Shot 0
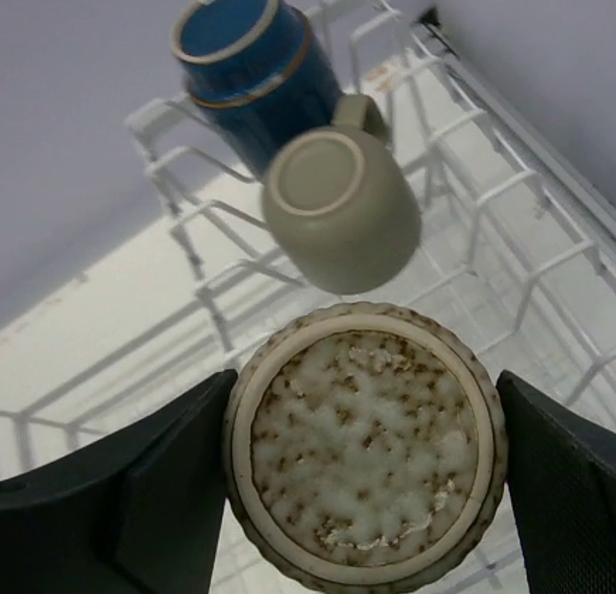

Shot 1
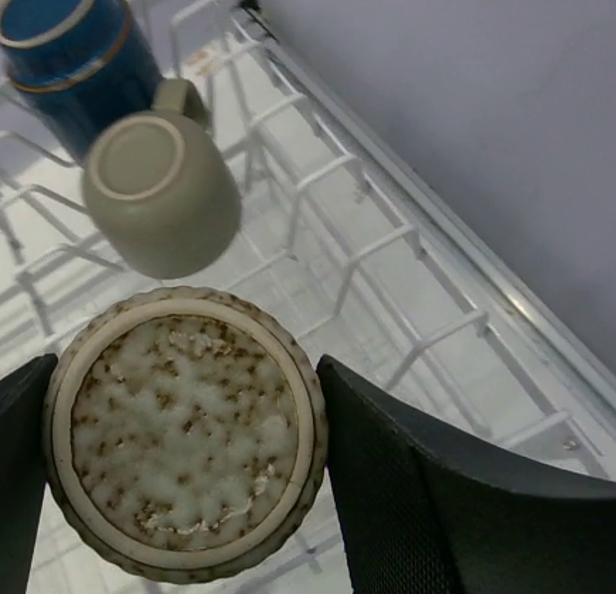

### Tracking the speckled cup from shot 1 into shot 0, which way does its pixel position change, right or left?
right

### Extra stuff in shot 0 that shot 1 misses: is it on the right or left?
left

